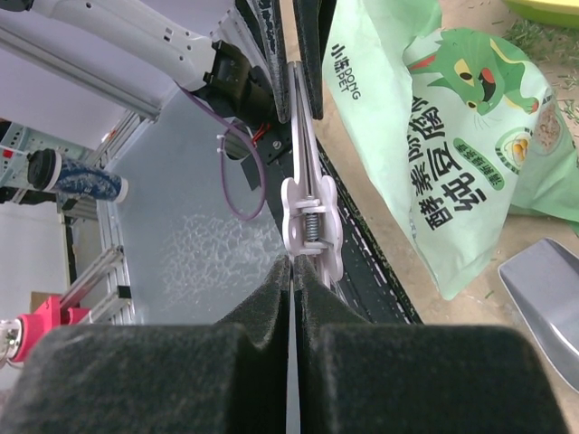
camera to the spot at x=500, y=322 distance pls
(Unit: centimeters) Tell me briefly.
Measured from the camera, the spot at x=500, y=322 is 35.3 cm away.
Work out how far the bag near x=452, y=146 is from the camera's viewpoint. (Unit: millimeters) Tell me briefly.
Looking through the camera, the bag near x=452, y=146 is about 284 mm away.
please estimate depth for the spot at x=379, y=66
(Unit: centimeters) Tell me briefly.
The spot at x=379, y=66 sits 27.3 cm from the camera.
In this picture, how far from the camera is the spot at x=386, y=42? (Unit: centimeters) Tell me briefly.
The distance from the camera to the spot at x=386, y=42 is 27.2 cm.
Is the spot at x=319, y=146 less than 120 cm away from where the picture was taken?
Yep
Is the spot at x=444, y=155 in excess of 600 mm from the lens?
Nope
